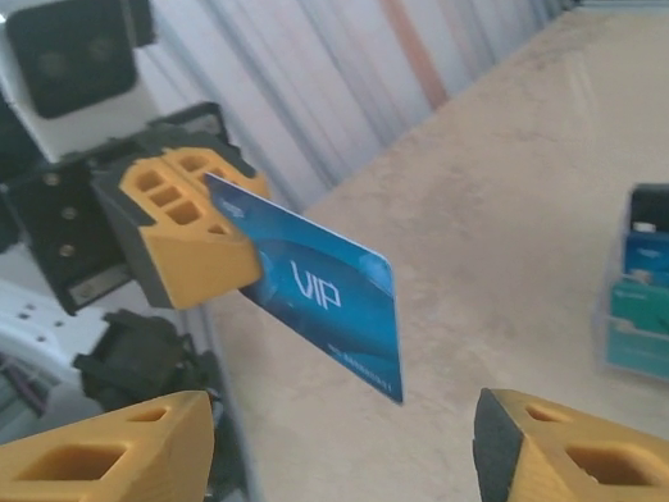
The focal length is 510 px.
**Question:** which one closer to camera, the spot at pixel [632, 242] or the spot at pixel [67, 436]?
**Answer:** The spot at pixel [67, 436]

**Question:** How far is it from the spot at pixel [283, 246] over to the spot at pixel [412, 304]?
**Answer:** 36.5 centimeters

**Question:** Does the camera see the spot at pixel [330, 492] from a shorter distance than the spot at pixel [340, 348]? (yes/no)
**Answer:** No

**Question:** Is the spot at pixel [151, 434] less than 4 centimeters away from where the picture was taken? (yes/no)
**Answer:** No

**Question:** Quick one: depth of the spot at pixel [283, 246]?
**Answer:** 15.7 centimeters

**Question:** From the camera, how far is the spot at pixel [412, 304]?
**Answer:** 50.6 centimeters

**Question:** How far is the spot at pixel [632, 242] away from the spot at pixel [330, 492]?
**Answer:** 29.6 centimeters

